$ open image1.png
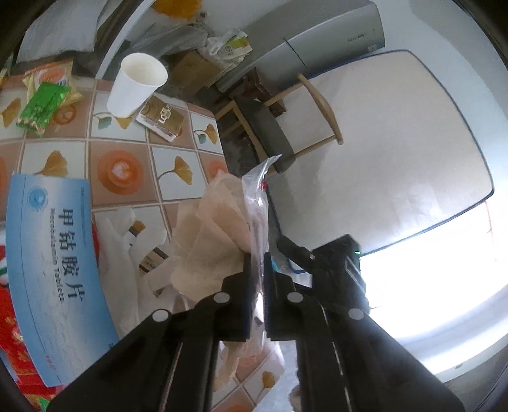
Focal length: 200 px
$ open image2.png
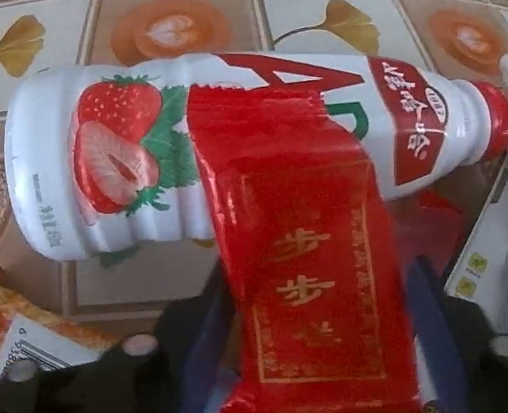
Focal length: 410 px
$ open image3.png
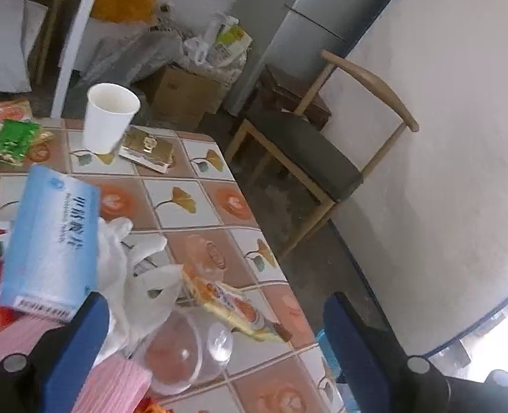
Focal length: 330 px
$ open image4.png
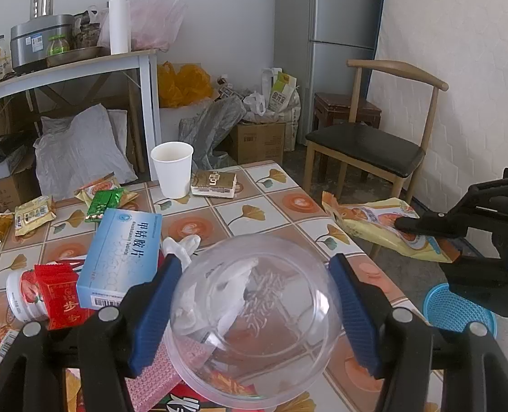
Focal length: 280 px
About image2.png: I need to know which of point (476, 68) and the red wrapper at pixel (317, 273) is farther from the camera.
point (476, 68)
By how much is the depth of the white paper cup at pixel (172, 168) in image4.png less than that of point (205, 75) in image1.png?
0.600 m
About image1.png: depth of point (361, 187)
1.138 m
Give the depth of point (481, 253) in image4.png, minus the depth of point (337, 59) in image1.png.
-0.217 m
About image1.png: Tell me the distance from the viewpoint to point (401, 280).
1.083 m
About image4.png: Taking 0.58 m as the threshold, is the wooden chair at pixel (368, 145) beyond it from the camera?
yes
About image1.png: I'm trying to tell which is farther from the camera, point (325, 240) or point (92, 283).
point (325, 240)
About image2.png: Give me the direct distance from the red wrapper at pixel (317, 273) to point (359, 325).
0.019 m
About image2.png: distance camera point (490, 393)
0.064 m
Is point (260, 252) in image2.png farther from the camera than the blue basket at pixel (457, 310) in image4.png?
no
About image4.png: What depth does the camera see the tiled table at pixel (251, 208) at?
0.459 m
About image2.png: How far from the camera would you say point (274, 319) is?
0.104 m
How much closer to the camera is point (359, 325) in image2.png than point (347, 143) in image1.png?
1.067 m
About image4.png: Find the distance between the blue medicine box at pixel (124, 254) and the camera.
0.238 m
